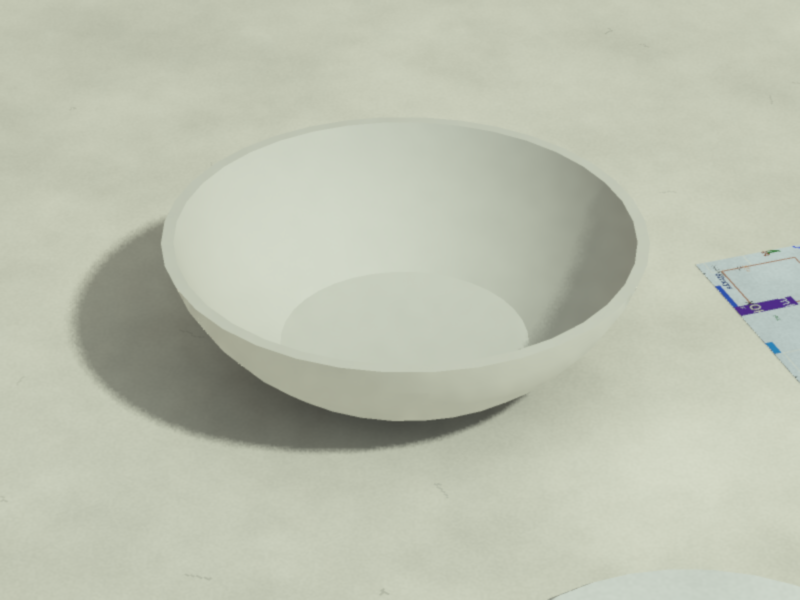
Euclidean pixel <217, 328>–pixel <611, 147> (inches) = 7.3
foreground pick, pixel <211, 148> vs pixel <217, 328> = pixel <217, 328>
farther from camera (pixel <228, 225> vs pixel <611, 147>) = pixel <611, 147>
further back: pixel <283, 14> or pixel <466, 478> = pixel <283, 14>
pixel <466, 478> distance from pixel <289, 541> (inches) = 1.8
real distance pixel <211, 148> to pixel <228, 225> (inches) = 3.4
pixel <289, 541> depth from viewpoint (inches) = 17.8
